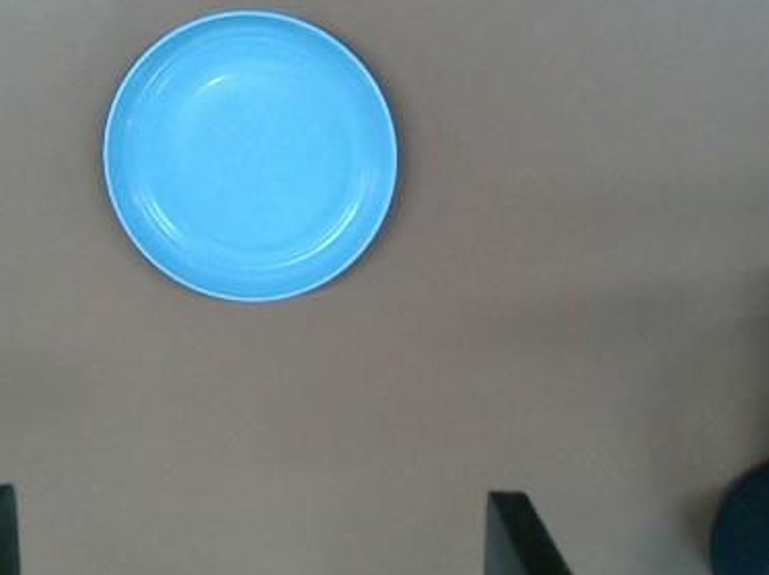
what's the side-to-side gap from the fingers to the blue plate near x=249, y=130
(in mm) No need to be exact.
28 mm left.
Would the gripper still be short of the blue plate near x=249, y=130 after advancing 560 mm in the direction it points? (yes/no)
No.
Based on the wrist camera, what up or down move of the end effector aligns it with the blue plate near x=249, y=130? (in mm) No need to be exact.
77 mm up.
